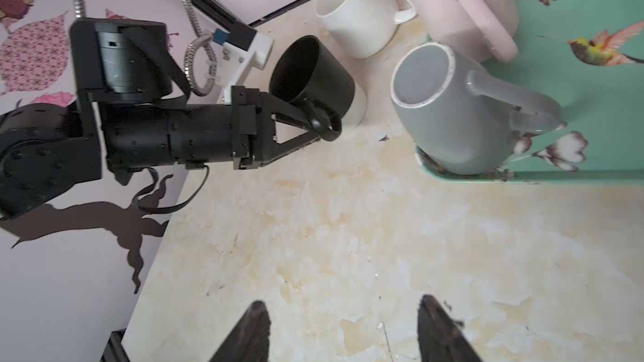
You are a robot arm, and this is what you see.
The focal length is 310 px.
Estimate the physical length of the black mug from the picture. [meters]
Answer:
0.109m.
What's the distance from my viewpoint to the black mug, in meters?
Answer:
0.338m.
Before I pick it up, is the black mug wider than 0.1m? Answer yes or no.
Answer:
No.
